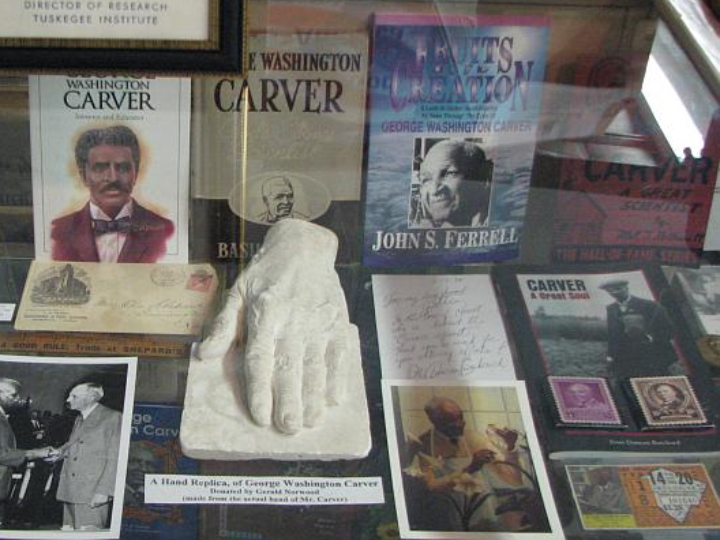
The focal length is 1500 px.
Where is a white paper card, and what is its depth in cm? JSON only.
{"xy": [259, 490], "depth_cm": 108.7}
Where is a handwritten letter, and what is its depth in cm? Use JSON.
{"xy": [439, 327], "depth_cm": 121.3}
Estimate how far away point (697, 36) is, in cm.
133.7
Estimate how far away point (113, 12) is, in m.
1.132
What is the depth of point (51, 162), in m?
1.258
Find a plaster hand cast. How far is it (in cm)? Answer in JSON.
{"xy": [287, 327], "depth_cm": 115.6}
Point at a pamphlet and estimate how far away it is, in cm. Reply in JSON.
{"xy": [450, 137], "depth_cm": 129.3}
